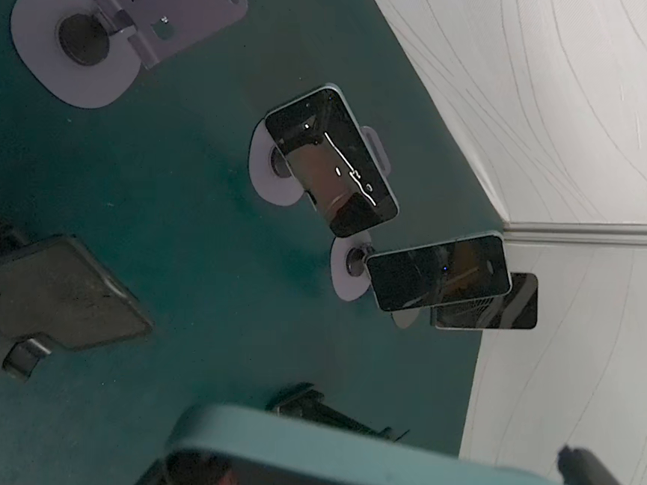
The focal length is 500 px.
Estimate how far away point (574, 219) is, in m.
0.95
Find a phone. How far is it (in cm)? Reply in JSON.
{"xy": [454, 270], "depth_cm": 53.0}
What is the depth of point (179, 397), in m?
0.42
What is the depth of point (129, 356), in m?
0.38
